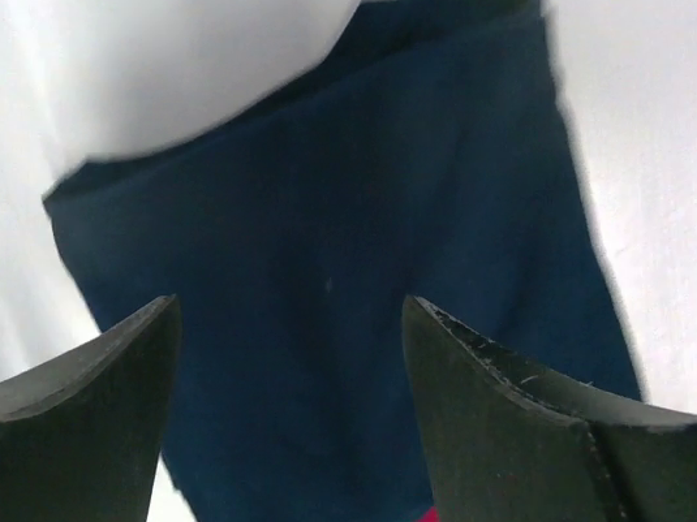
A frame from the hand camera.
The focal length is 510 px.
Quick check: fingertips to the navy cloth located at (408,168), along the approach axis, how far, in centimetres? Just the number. 10.5
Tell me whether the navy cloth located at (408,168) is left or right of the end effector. right
